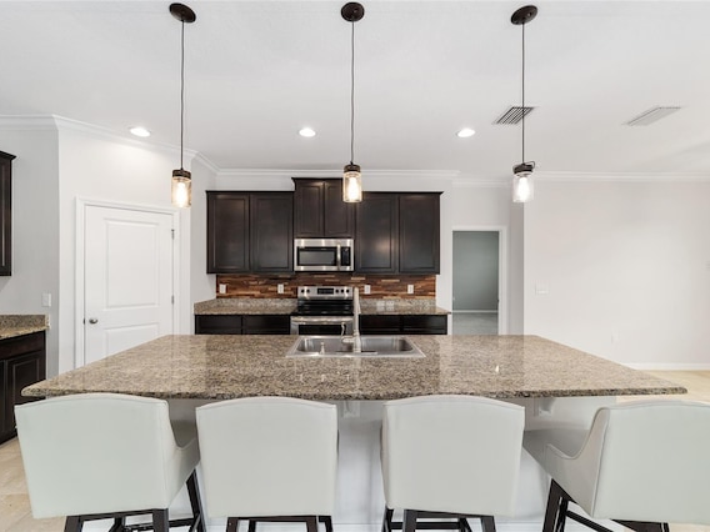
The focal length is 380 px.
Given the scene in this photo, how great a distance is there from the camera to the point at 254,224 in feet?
14.8

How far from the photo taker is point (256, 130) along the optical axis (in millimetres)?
3376

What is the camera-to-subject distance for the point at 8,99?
2.74m

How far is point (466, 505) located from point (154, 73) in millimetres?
2843

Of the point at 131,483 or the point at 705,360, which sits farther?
the point at 705,360

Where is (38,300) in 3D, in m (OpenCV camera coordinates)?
(-2.65, 0.29, 3.12)

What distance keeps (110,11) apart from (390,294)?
12.4 feet

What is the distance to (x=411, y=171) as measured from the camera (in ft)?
15.6

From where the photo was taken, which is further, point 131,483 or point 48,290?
point 48,290

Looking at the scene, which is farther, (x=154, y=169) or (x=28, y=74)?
(x=154, y=169)

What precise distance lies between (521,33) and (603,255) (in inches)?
162

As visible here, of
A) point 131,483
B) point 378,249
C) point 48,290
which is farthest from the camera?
point 378,249

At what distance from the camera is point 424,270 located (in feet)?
14.9

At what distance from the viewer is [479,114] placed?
3.00 m

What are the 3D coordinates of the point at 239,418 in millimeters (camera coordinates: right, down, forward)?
(-371, 491, 1199)

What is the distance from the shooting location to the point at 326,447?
125cm

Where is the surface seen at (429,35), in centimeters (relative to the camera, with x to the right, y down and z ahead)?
(39, -121, 197)

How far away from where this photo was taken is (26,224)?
312 cm

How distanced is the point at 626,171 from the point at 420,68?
407 cm

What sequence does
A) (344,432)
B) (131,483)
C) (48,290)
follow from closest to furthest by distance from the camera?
(131,483), (344,432), (48,290)

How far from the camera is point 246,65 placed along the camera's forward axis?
2267 mm

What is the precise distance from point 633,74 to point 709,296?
4.36 meters

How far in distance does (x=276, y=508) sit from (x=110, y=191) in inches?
129
